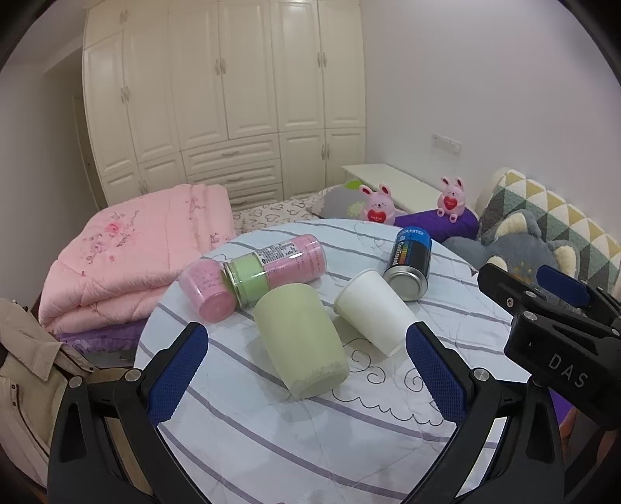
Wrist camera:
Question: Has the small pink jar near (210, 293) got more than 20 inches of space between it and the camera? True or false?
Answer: false

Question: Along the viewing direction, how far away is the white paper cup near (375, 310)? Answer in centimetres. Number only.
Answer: 24.1

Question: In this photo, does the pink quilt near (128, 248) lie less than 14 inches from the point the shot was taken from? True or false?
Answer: false

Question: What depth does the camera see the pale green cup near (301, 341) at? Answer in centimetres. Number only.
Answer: 20.6

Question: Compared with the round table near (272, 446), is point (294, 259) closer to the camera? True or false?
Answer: false

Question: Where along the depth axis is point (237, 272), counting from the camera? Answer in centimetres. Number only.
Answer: 29.1

